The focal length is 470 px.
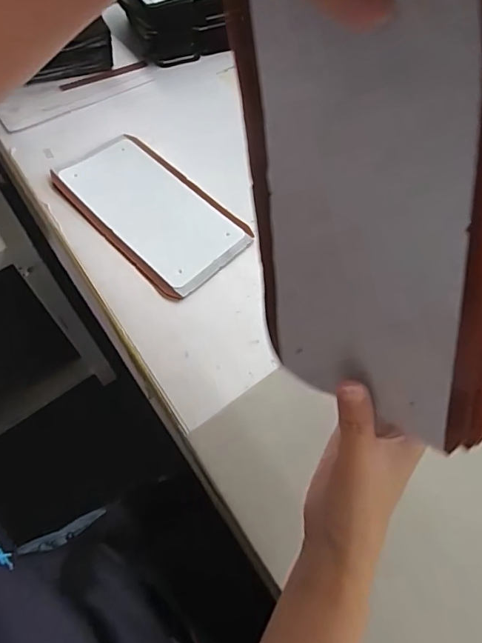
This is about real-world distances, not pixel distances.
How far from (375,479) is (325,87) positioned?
22.3 centimetres

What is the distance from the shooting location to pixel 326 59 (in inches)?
7.74

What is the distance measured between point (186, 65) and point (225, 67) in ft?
0.21

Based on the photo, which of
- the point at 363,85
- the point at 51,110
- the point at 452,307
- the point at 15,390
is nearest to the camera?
the point at 363,85

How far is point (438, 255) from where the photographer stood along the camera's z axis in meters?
0.21

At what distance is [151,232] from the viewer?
21.28 inches

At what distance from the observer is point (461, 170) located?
18.3 cm

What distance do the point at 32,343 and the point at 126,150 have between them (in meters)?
0.51

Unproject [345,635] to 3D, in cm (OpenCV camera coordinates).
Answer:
(6.0, 17.3, 30.7)

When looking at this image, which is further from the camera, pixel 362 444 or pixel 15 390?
pixel 15 390

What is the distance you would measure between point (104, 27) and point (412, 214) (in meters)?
0.62

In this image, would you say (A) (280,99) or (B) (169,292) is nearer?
(A) (280,99)

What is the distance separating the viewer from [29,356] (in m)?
0.97

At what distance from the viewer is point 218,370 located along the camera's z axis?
478 millimetres

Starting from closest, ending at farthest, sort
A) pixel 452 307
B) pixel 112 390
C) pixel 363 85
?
1. pixel 363 85
2. pixel 452 307
3. pixel 112 390

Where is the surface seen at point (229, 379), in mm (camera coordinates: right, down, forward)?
(-11, 51, 475)

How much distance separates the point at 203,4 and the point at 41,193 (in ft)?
1.24

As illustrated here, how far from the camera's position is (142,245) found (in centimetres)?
53.2

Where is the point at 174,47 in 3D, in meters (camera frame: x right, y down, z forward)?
(-0.109, -0.443, 0.681)

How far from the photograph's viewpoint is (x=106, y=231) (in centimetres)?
54.8

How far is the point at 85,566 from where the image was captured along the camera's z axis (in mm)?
453

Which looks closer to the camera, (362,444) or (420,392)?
(420,392)

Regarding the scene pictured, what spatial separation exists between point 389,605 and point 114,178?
54.9cm
